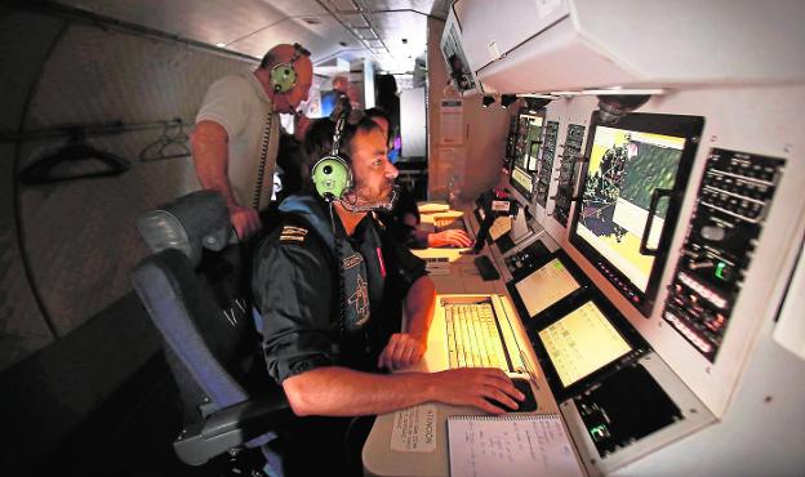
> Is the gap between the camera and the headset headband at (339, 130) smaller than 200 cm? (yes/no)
Yes
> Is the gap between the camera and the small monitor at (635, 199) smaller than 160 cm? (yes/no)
Yes
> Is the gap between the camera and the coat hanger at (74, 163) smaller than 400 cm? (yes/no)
Yes
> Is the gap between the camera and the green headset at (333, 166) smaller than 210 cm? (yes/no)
Yes
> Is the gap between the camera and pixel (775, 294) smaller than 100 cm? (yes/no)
Yes
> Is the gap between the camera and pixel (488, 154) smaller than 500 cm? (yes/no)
Yes
